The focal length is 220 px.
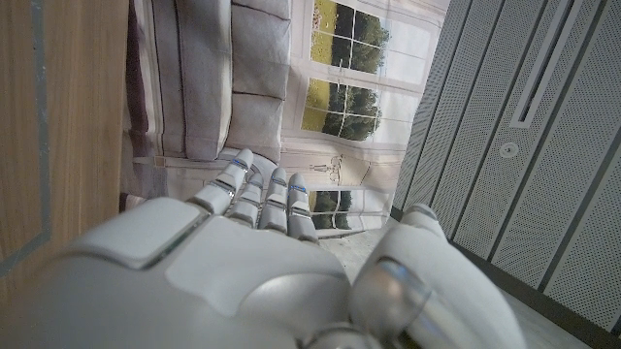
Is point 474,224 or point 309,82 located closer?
point 309,82

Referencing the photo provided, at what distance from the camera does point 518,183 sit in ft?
3.473

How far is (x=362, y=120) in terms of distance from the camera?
0.722 meters

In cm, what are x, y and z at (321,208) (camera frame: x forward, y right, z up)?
(80.6, 3.4, -9.4)

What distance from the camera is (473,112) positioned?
1252 mm

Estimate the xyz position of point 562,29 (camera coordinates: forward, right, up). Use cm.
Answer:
(97.5, 112.8, 63.6)

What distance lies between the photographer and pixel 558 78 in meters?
0.970

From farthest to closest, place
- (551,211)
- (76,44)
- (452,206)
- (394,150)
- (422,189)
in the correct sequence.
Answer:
(422,189), (452,206), (551,211), (394,150), (76,44)

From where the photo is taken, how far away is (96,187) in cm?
44.7

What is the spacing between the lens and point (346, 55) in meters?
0.649

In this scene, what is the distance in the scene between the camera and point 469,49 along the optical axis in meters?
1.293

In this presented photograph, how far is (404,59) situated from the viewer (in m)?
0.716

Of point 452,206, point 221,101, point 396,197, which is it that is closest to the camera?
point 221,101

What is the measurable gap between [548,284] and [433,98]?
1093mm

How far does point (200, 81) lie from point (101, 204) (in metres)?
0.350

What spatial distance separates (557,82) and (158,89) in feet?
5.133

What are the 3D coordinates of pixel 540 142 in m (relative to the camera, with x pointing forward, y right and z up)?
(0.998, 1.058, 0.171)

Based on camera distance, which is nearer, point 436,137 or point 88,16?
point 88,16

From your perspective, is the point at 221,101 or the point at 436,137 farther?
the point at 436,137

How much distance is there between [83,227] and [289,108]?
0.537m

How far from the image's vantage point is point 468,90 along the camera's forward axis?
4.213 feet

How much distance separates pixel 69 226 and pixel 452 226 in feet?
5.266

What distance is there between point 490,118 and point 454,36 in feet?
1.873
